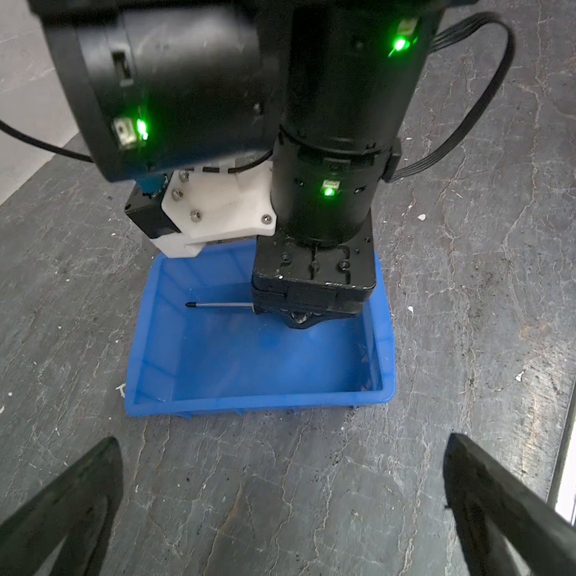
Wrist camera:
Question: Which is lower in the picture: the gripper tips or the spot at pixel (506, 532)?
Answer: The spot at pixel (506, 532).

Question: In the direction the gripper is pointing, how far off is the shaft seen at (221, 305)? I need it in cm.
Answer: 22.3 cm.

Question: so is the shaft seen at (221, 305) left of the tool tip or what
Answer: Yep.

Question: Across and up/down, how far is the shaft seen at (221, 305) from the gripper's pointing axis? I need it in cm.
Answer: 5.9 cm left, then 8.5 cm down.

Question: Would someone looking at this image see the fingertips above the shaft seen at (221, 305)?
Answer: Nope.

